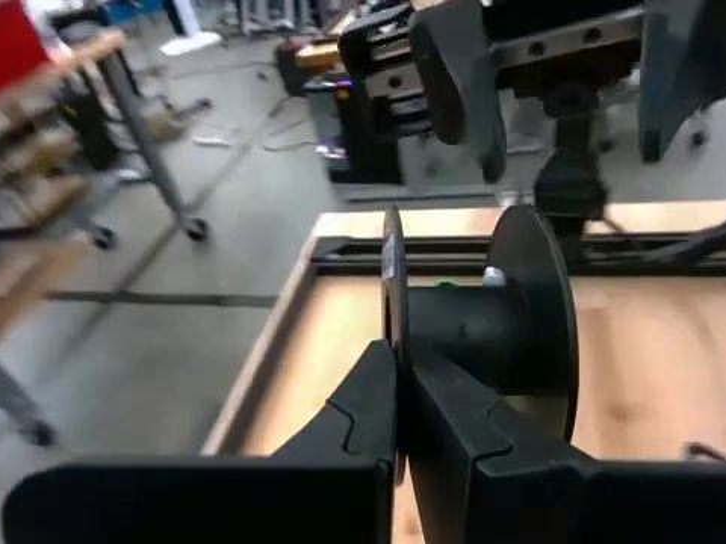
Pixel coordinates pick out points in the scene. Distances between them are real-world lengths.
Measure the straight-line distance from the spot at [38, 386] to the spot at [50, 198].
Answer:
Around 0.81 metres.
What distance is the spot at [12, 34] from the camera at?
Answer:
Maybe 1.40 metres.
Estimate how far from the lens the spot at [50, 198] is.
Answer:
I'd estimate 2.11 metres.
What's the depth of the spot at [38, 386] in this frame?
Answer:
Roughly 1.88 metres from the viewpoint.
